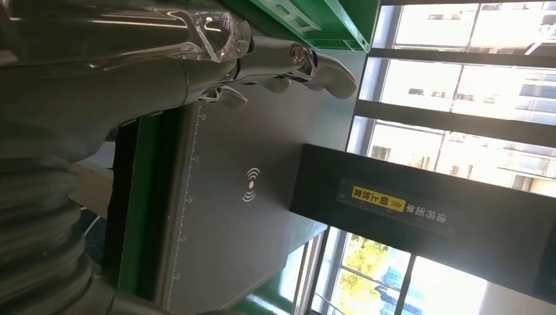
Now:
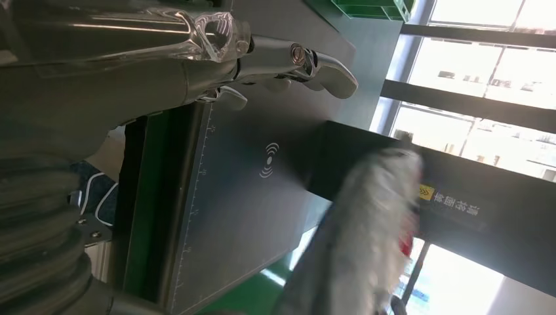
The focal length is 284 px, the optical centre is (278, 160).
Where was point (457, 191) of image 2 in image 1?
[427, 202]
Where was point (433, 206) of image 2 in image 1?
[406, 217]
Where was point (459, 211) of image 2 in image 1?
[430, 220]
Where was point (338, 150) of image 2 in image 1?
[316, 170]
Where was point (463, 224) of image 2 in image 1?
[435, 232]
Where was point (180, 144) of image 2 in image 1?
[167, 175]
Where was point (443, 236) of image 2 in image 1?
[419, 245]
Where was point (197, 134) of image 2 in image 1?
[182, 165]
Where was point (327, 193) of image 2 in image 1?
[308, 212]
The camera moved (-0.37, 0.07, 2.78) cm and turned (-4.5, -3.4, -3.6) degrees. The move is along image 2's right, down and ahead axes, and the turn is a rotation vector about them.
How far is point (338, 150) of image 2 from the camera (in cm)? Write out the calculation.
In image 1: (316, 170)
Lens distortion: small
Without the rotation = (316, 170) rotated by (4.5, 3.4, 3.6) degrees = (333, 151)
Shift in x = 333 - 338 = -5 px, too small to triangulate
Depth ≈ 53.3 cm
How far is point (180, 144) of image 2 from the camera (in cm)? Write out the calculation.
In image 1: (167, 175)
Lens distortion: small
Without the rotation = (167, 175) rotated by (4.5, 3.4, 3.6) degrees = (186, 146)
Shift in x = 186 - 180 = 6 px, too small to triangulate
Depth ≈ 28.3 cm
